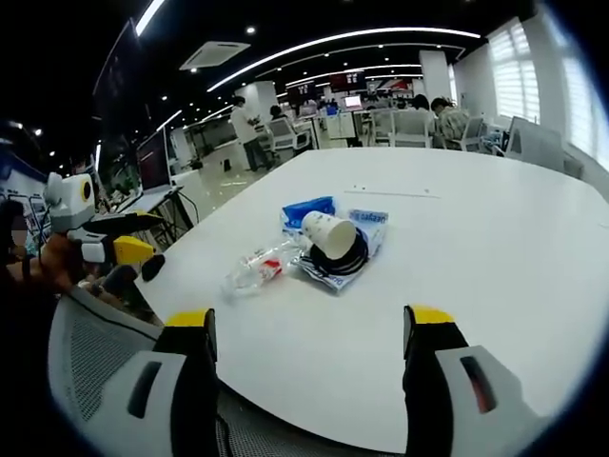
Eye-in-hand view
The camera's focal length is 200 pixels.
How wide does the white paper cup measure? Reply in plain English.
The physical width of the white paper cup comes out to 0.058m.
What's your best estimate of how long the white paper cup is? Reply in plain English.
Tip to tip, the white paper cup measures about 0.096m.
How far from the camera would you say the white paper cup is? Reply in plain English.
The distance from the camera to the white paper cup is 0.318m.
